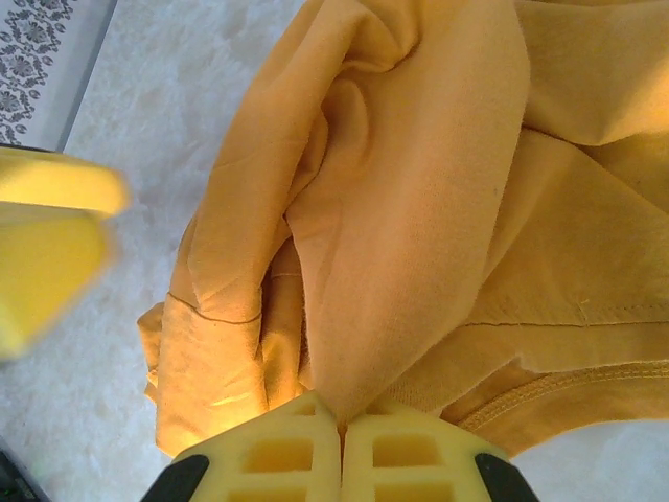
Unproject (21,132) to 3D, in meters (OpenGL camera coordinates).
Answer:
(-0.489, 0.192, -0.635)

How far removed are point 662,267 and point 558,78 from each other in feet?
0.287

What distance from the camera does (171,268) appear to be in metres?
0.374

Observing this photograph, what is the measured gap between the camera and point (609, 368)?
16.2 centimetres

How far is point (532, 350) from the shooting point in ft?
0.548

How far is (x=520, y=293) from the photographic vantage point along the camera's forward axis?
0.170 metres

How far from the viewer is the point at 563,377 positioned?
0.168 m

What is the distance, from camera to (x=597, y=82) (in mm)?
166

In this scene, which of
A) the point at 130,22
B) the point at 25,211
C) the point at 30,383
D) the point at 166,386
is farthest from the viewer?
the point at 130,22

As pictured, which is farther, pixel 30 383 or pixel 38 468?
pixel 30 383

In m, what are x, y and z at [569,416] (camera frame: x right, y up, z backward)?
(0.098, -0.067, -0.170)

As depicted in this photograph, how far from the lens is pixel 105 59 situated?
0.620m

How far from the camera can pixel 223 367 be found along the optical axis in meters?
0.180

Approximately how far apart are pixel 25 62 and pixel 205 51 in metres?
0.393

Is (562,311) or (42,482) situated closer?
(562,311)

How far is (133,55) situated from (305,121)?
519 millimetres

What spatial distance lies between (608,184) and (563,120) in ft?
0.107
